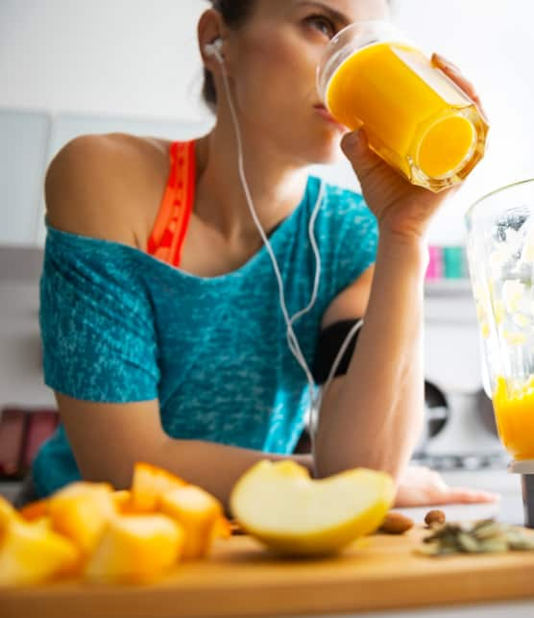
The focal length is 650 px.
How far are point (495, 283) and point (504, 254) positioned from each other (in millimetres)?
29

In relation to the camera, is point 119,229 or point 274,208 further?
point 274,208

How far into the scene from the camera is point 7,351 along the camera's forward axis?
2.15 meters

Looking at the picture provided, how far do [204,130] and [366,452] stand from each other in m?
1.60

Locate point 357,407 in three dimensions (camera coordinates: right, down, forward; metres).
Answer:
(0.11, 0.12, 0.79)

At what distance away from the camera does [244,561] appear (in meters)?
0.30

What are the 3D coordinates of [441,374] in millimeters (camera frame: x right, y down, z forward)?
(644, 241, 2387)

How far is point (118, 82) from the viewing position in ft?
7.09

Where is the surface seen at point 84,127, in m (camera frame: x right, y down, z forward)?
(-0.59, -0.59, 2.08)

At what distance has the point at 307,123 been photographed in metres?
0.86

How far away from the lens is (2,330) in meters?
2.16

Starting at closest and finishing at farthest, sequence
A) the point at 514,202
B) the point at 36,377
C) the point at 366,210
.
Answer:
the point at 514,202
the point at 366,210
the point at 36,377

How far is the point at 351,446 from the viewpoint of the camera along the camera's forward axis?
80 cm

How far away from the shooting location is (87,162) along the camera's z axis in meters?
0.90

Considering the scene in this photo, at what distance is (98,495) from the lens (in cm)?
29

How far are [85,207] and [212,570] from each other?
2.21ft

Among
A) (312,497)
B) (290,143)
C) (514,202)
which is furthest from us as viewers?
(290,143)

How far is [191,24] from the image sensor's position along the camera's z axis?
87.4 inches

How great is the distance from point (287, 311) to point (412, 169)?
376 millimetres

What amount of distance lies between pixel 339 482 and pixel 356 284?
28.8 inches

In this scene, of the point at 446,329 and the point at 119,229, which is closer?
the point at 119,229

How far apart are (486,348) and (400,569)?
0.41 m
